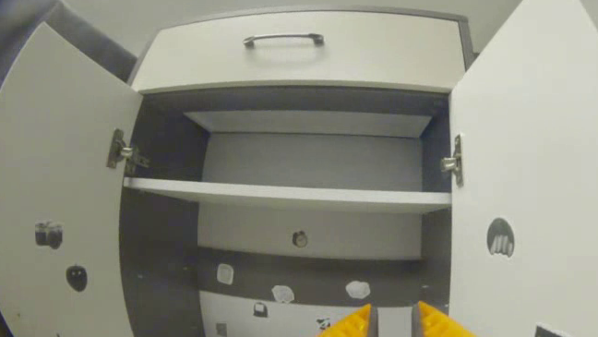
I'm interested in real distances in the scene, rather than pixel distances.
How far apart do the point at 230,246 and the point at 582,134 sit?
0.644 m

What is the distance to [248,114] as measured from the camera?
1.694 ft

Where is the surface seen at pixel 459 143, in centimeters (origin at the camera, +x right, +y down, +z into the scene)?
(17.4, -3.3, 28.9)

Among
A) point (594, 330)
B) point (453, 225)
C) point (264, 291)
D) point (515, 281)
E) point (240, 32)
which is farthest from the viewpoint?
point (264, 291)

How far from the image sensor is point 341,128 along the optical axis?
1.816 feet

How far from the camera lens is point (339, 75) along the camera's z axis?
344 mm

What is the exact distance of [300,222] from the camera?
610 millimetres

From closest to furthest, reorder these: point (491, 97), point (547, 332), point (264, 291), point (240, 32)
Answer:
point (547, 332) → point (491, 97) → point (240, 32) → point (264, 291)

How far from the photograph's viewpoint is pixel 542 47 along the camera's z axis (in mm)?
131

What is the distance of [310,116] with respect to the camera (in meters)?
0.506

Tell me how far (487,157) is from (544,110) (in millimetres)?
90

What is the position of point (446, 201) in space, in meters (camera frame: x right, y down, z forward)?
(0.174, 0.045, 0.317)

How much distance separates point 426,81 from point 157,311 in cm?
61.0

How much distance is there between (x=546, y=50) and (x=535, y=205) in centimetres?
12.2

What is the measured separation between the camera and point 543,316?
11.3cm

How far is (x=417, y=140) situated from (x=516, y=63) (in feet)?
1.352

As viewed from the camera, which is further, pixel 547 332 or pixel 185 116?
pixel 185 116

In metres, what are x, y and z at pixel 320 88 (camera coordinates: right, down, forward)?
(0.023, -0.112, 0.355)

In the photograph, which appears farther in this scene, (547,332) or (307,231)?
(307,231)

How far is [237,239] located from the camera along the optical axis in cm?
62.7

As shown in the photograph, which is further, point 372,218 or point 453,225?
point 372,218

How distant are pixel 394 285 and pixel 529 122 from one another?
19.47 inches

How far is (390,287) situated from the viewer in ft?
1.761
